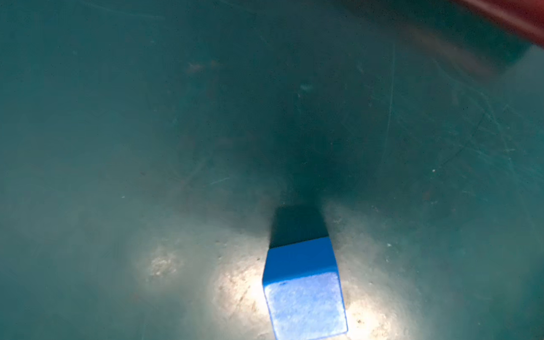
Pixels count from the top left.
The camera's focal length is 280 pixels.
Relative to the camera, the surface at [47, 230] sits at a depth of 14.2 cm.
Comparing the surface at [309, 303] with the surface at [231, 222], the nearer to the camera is the surface at [309, 303].
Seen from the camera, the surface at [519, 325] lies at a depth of 13.0 cm.
